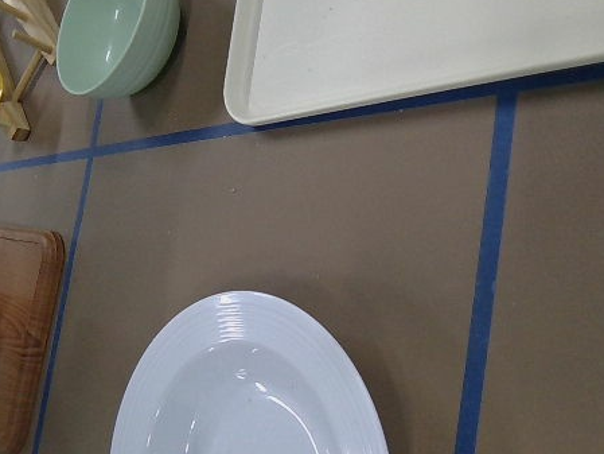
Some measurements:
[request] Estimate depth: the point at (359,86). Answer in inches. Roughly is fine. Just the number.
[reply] 15
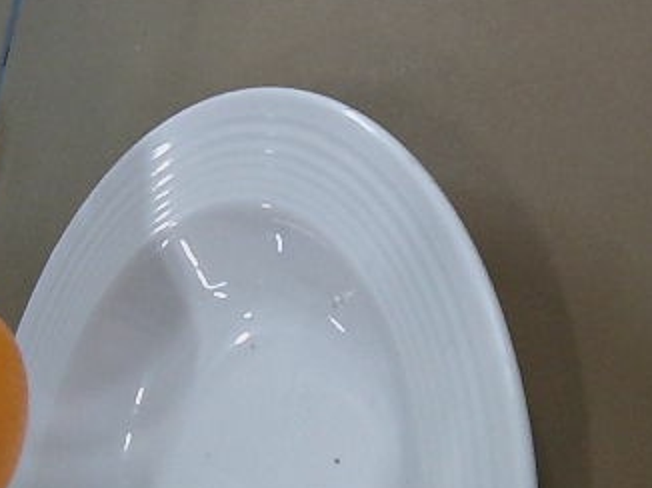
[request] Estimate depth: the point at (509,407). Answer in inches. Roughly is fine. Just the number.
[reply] 6
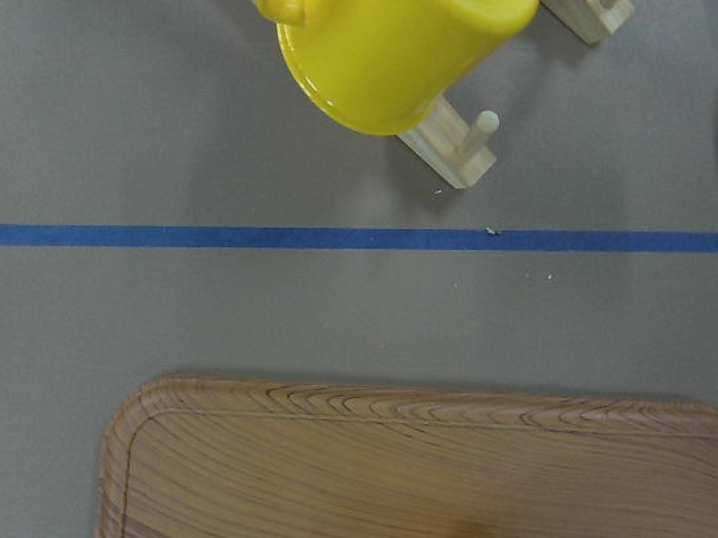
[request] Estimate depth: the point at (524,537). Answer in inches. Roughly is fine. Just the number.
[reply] 11
